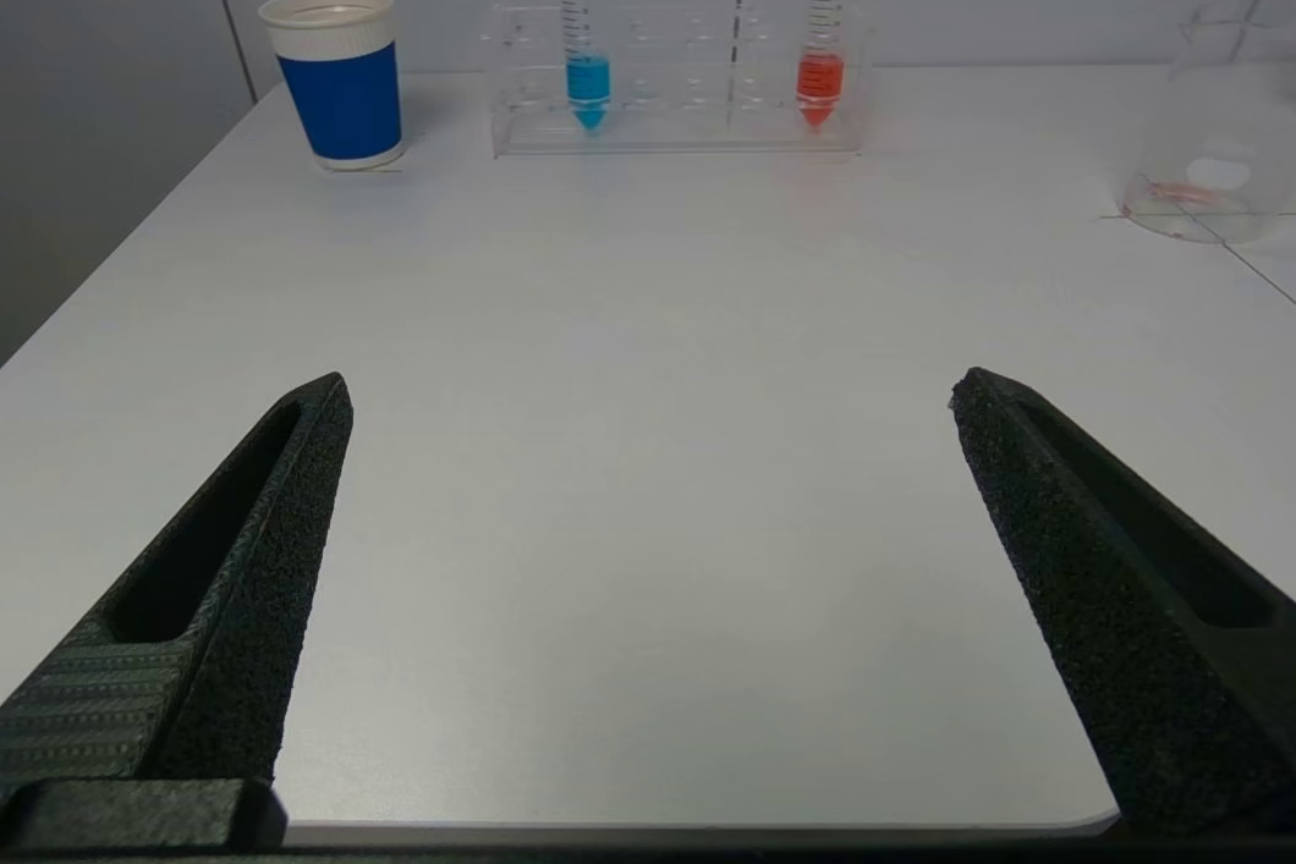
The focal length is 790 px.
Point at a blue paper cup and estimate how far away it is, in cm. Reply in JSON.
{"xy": [333, 34], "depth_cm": 45.1}
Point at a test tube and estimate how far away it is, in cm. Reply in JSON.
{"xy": [588, 73], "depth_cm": 49.8}
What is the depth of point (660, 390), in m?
0.334
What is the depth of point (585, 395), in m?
0.333
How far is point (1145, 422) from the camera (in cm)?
31.3
